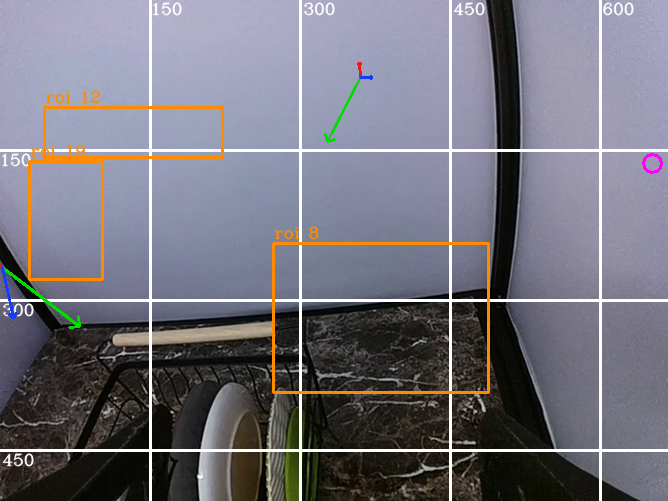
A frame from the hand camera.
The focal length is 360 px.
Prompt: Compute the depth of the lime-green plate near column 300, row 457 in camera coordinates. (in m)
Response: 0.321m.

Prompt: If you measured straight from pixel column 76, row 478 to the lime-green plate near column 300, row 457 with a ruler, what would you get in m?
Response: 0.316m.

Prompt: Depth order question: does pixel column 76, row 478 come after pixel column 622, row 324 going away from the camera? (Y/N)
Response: N.

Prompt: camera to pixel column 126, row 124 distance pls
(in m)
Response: 0.523m.

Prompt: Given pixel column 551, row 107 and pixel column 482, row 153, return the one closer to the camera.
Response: Pixel column 551, row 107.

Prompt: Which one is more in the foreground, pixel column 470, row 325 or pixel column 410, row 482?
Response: Pixel column 410, row 482.

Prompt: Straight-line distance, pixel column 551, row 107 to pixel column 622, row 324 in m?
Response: 0.258m.

